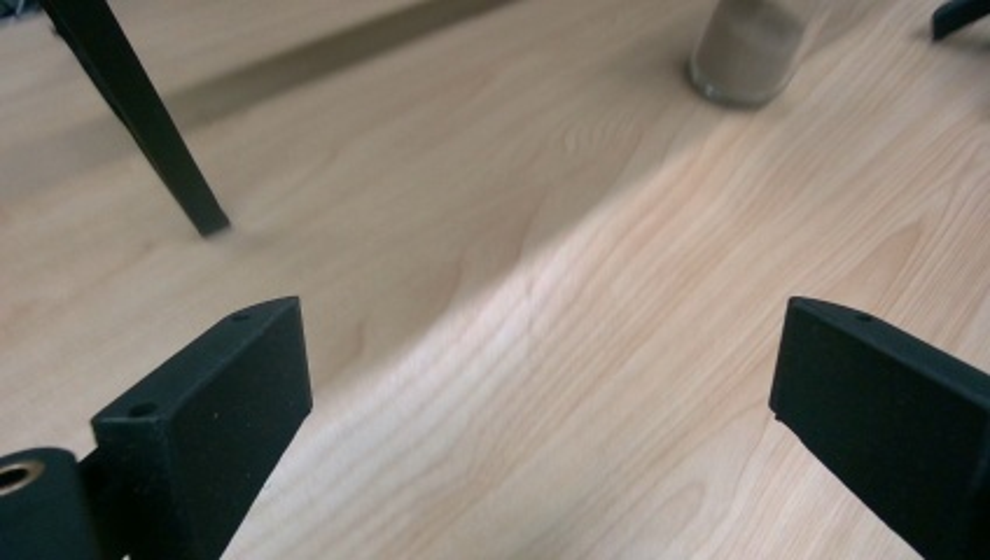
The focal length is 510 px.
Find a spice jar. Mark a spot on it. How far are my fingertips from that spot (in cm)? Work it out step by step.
Where the fingertips would meet: at (538, 314), depth ≈ 11.4 cm
Spice jar: at (755, 40), depth ≈ 27.8 cm
Ahead = object depth − fingertip depth = 27.8 − 11.4 = 16.4 cm
Right of the fingertips ≈ 13.4 cm
Down from the fingertips ≈ -14.0 cm
Straight-line distance = √(ahead² + right² + down²) = √(16.4² + 13.4² + (-14.0)²) = 25.4 cm
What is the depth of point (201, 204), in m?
0.225
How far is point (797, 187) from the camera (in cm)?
27.6
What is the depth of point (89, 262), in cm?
22.5
